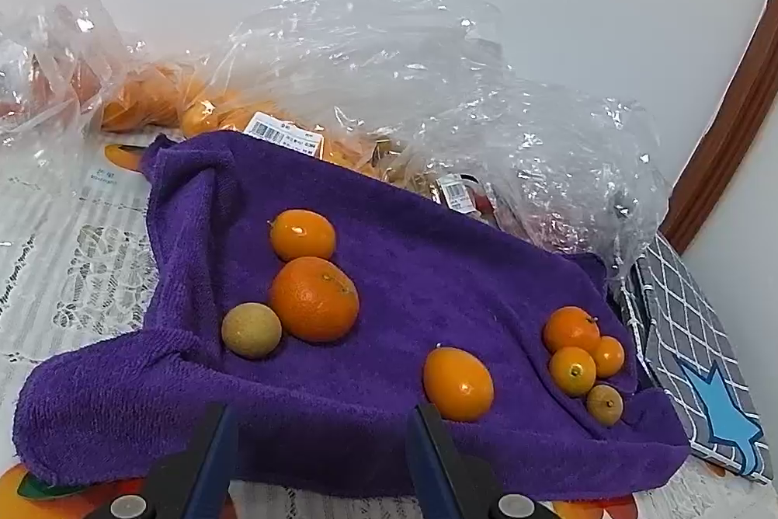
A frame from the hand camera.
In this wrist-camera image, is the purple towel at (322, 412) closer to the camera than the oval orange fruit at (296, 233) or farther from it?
closer
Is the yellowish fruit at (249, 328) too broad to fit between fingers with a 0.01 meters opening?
Yep.
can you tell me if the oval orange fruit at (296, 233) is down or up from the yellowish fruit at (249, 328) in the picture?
up
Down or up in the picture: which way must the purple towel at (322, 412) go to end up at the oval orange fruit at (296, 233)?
up
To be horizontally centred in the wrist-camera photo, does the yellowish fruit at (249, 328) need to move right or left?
right
